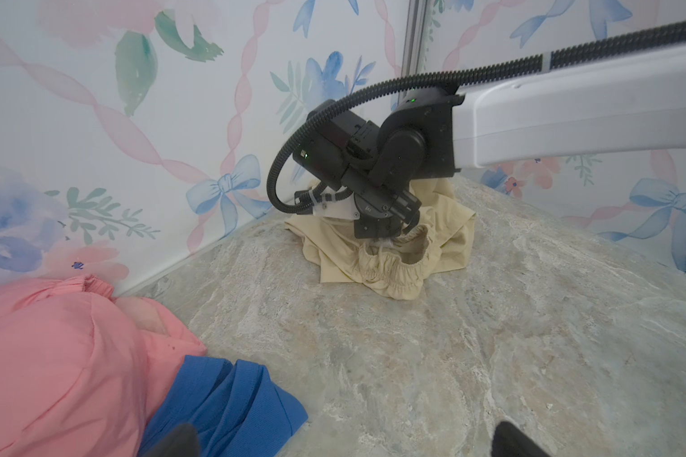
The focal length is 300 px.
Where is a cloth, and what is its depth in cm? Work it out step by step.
Location: (392, 266)
Opposite edges: (320, 266), (474, 222)
Apparent size = sqrt((474 - 320)**2 + (266 - 222)**2) = 160 px
Physical size ~ 27.1 cm
Distance from the camera = focal length * physical size / apparent size = 300 * 27.1 / 160 = 50.8 cm
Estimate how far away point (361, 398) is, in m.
0.365
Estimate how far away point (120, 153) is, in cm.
40.2
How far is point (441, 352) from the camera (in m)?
0.406
